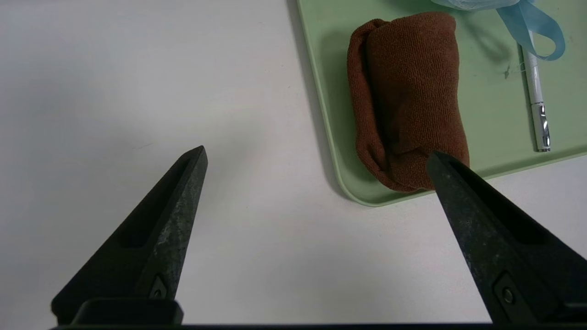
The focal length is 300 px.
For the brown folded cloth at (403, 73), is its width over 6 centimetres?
yes
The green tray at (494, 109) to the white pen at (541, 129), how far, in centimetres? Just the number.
4.6
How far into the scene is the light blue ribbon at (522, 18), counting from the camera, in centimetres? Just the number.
24.1
